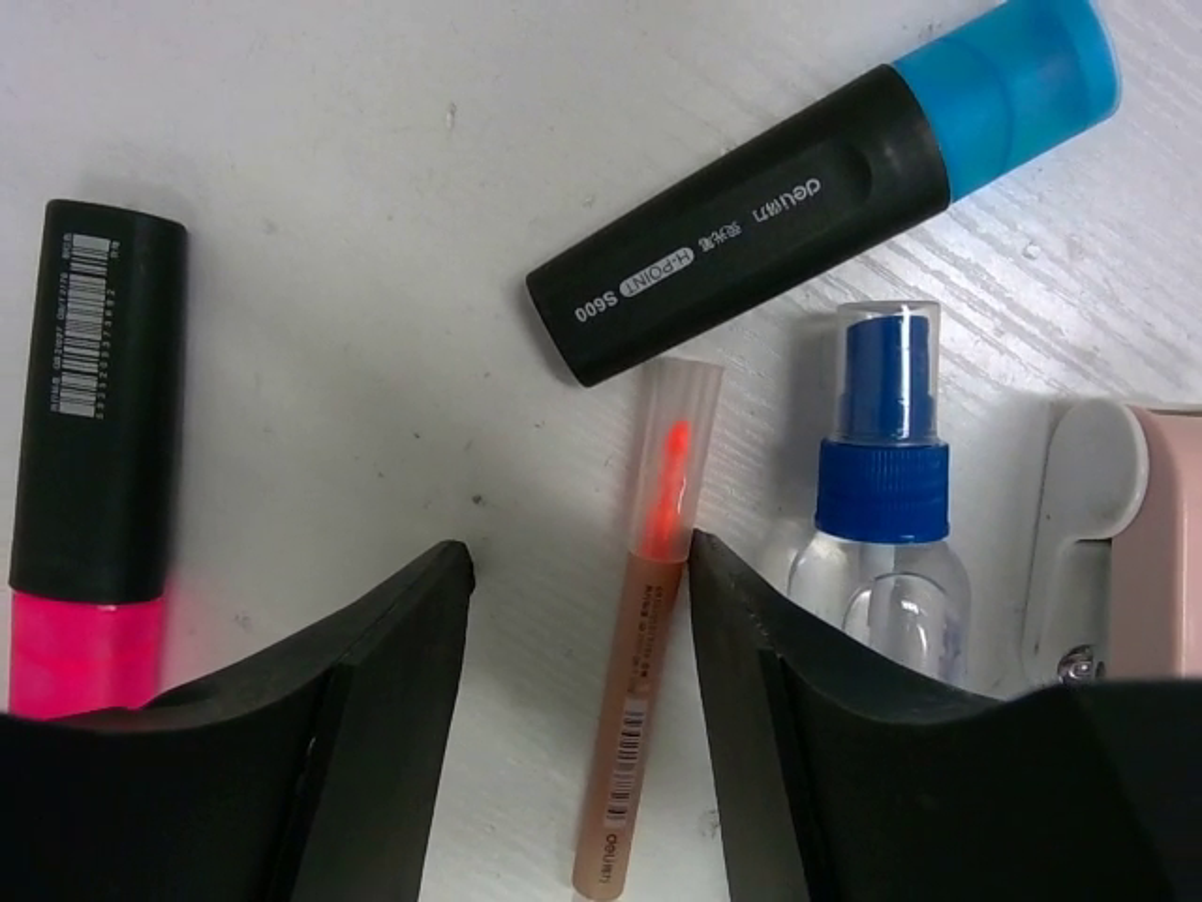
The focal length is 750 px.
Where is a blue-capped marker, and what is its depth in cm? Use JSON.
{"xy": [921, 132], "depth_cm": 12.3}
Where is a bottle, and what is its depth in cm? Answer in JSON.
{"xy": [878, 572], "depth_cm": 13.3}
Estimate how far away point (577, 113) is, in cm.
13.8
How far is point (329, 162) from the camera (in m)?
0.139
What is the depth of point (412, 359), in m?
0.145
